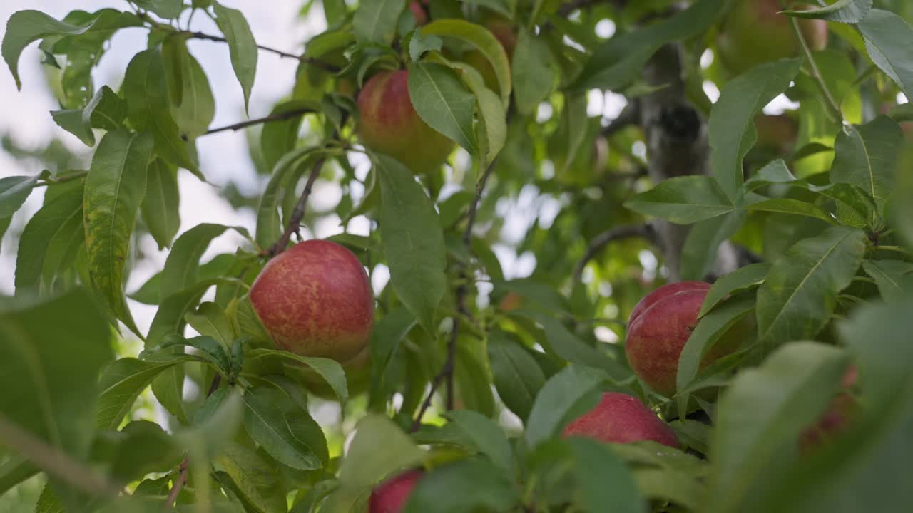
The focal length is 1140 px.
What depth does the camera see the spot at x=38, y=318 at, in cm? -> 40.0
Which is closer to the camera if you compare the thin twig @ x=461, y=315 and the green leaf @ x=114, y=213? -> green leaf
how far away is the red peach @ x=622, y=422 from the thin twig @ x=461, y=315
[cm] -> 20.7
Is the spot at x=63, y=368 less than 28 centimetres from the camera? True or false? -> false
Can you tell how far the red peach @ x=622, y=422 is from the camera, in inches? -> 21.2
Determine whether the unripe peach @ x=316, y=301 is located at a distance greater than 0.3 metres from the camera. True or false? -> true
